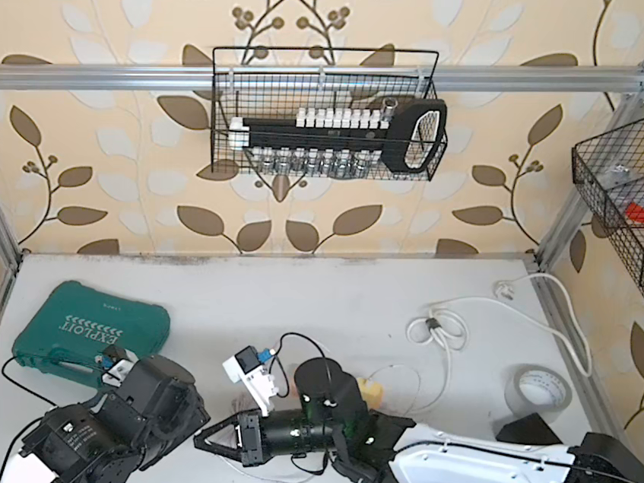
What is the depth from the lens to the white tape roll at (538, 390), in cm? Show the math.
Physical size: about 11.4 cm
Edge pixels: (504, 386), (571, 394)
Apparent size = sqrt((571 - 504)^2 + (394 - 386)^2) = 67 px
Focal length: about 560 px
Depth = focal length * physical size / apparent size = 560 * 11.4 / 67 = 95.3 cm
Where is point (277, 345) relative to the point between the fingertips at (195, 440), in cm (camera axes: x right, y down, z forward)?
10.7, -12.8, -3.7
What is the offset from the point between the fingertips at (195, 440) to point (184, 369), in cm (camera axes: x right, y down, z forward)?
0.1, -11.0, -15.1
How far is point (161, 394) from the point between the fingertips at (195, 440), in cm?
21.4
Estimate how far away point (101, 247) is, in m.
1.251
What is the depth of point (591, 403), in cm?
102.2
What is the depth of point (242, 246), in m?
1.253
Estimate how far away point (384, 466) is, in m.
0.608
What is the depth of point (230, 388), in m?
0.723
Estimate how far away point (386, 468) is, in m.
0.608
